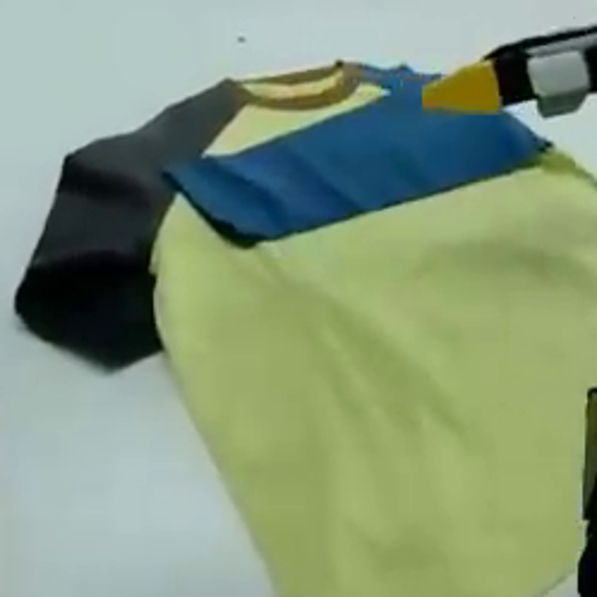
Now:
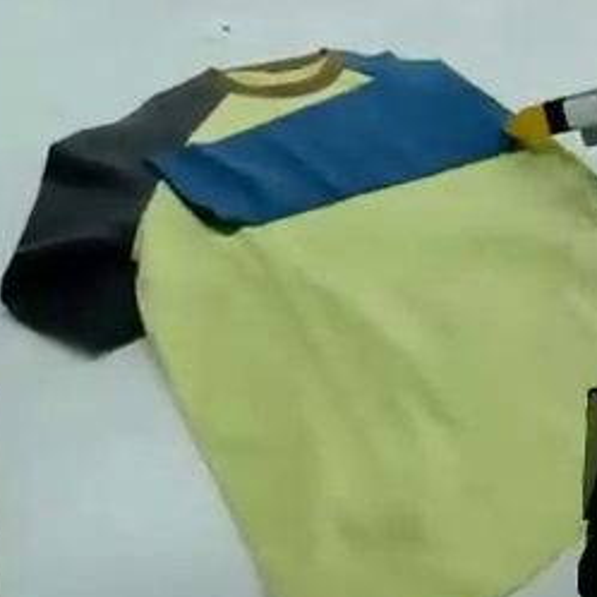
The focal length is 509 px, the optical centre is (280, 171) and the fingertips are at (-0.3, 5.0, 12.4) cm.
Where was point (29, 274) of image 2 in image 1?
[44, 286]
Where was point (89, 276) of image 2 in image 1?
[106, 290]
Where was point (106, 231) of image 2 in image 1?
[122, 244]
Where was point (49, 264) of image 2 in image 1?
[64, 277]
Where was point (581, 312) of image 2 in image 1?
[595, 332]
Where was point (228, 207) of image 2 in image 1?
[247, 221]
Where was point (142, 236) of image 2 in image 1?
[160, 249]
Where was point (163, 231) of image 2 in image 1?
[180, 244]
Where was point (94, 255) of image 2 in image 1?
[110, 268]
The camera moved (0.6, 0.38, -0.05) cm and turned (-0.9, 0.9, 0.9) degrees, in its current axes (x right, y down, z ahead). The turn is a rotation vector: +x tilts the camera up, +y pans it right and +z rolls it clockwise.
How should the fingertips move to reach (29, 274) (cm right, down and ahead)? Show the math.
Same point in image 1: (44, 286)
Lens distortion: too large to triangulate
Estimated depth ≈ 24.5 cm
Right of the camera ≈ -13.4 cm
Down from the camera ≈ 5.5 cm
Offset = (right, down, depth) − fingertips = (-13.4, 5.5, 24.5) − (-0.3, 5.0, 12.4) = (-13.1, 0.5, 12.1) cm
If I closed now, would that point be between the fingertips? no
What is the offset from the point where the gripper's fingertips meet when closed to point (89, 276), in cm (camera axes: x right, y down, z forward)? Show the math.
Same point in image 1: (106, 290)
Lens distortion: too large to triangulate
Estimated depth ≈ 25.6 cm
Right of the camera ≈ -10.2 cm
Down from the camera ≈ 5.7 cm
Offset = (right, down, depth) − fingertips = (-10.2, 5.7, 25.6) − (-0.3, 5.0, 12.4) = (-9.9, 0.7, 13.2) cm
If I closed now, would that point be between the fingertips? no
